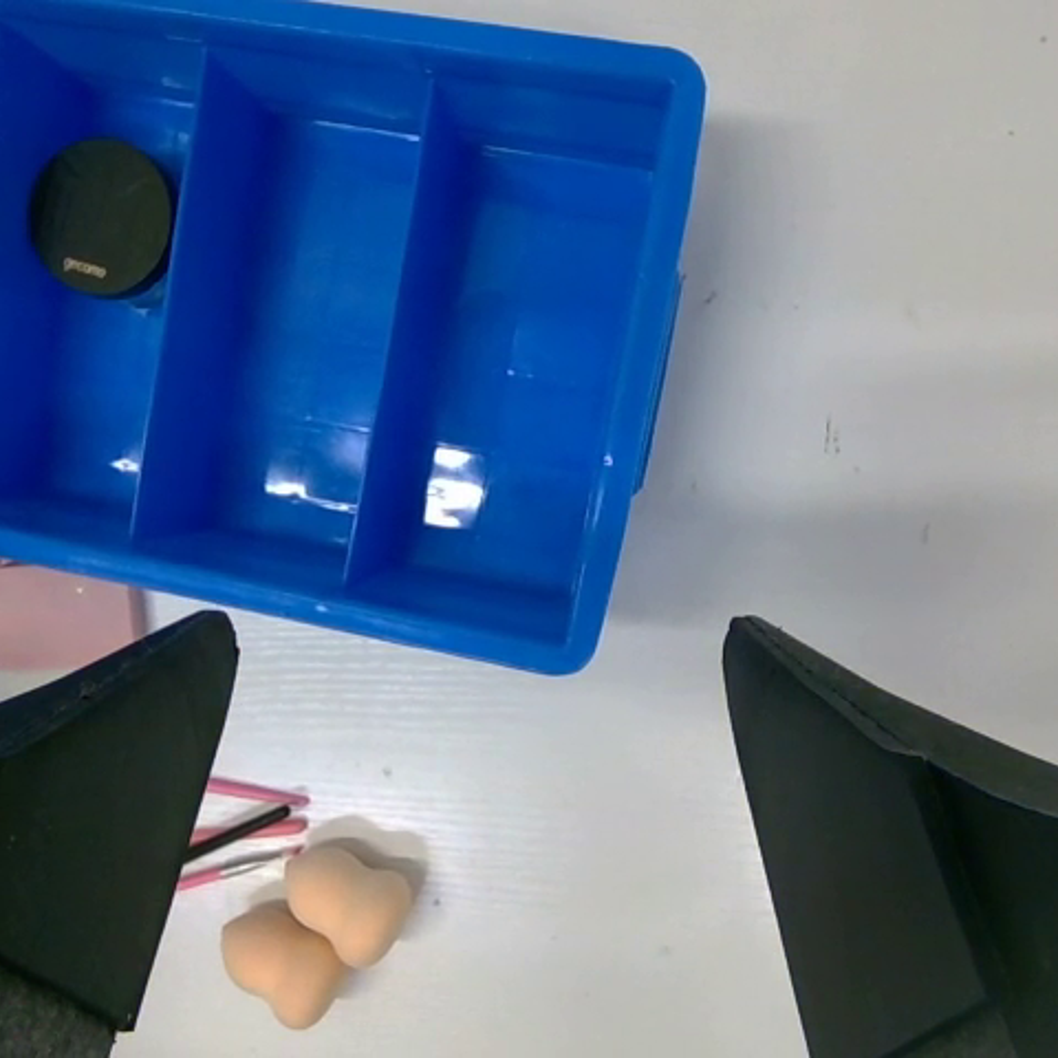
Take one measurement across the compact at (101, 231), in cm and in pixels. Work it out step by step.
Real size ≈ 6.3 cm
Edges: (101, 137), (101, 298)
Apparent size = 298 - 137 = 161 px
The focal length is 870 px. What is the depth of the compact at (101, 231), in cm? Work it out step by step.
Distance from the camera = focal length * real size / apparent size = 870 * 6.3 / 161 = 34.0 cm
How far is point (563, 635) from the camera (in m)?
0.292
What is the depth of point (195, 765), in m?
0.133
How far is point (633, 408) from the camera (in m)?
0.273
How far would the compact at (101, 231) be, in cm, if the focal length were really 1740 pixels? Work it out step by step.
Distance from the camera = focal length * real size / apparent size = 1740 * 6.3 / 161 = 68.1 cm
